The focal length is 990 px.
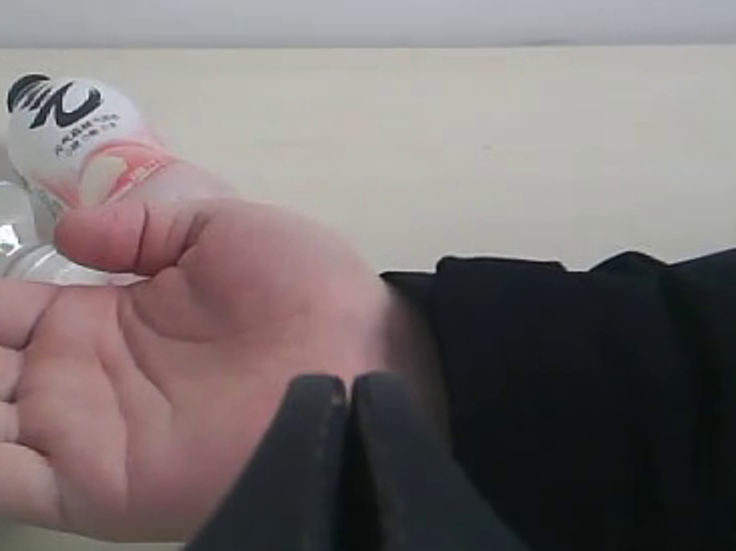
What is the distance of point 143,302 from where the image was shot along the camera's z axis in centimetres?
24.3

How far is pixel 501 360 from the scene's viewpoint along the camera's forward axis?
21.9 centimetres

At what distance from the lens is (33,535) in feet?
1.16

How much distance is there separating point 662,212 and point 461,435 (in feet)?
1.12

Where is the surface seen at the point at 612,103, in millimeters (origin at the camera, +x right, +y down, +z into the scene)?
(154, -108, 622)

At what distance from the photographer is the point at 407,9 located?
68.9cm

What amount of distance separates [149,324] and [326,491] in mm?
157

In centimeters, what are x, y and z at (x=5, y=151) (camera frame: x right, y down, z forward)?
(-21.0, -7.1, 56.6)

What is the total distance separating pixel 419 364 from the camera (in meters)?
0.23

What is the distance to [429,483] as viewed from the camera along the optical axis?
0.09 m

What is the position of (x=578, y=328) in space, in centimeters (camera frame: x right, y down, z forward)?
(4.7, 1.2, 22.5)

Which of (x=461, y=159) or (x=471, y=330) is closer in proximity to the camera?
(x=471, y=330)

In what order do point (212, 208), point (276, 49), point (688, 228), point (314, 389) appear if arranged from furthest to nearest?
point (276, 49)
point (688, 228)
point (212, 208)
point (314, 389)

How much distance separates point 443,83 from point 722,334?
1.465 feet

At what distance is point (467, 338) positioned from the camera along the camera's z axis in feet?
0.72

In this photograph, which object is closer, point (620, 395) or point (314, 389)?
point (314, 389)

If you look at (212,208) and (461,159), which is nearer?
(212,208)

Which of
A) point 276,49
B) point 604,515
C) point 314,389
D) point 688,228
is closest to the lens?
point 314,389

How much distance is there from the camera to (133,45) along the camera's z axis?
703 millimetres

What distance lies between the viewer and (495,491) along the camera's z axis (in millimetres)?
214

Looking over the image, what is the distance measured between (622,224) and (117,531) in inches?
13.90

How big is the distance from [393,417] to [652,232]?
0.43 metres

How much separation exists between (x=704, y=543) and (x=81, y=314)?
0.15 metres
